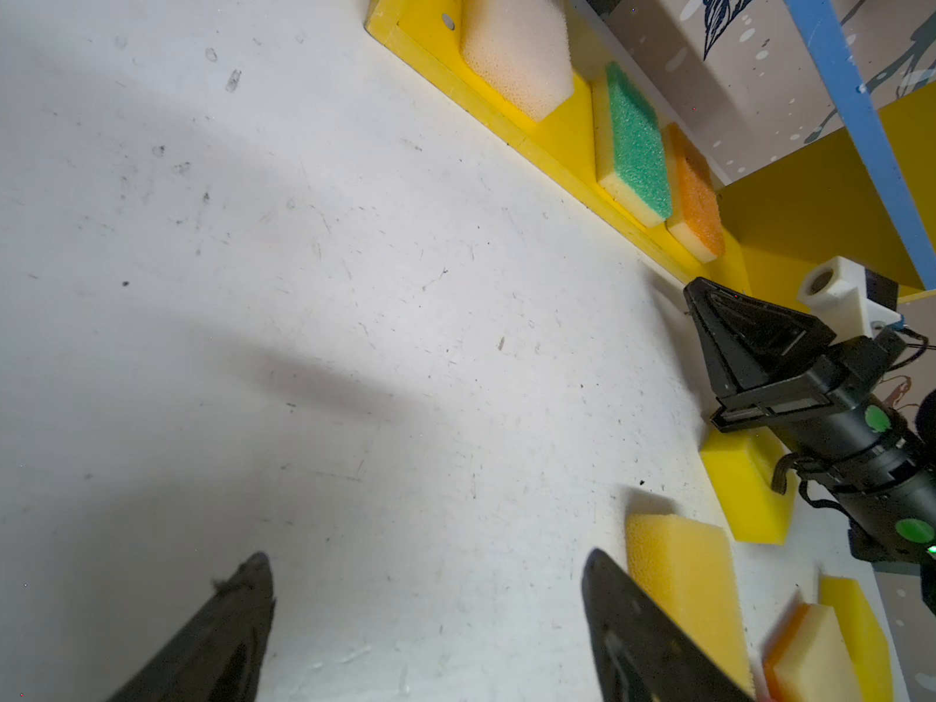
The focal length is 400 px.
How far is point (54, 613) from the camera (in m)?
0.092
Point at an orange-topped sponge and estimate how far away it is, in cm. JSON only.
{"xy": [695, 227], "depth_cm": 34.9}
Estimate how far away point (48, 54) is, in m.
0.121
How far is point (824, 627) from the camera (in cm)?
30.8
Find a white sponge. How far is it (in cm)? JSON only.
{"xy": [516, 33], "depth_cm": 22.3}
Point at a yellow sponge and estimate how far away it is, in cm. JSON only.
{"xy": [742, 454], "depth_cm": 29.3}
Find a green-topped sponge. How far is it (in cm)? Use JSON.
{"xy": [629, 137], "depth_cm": 30.3}
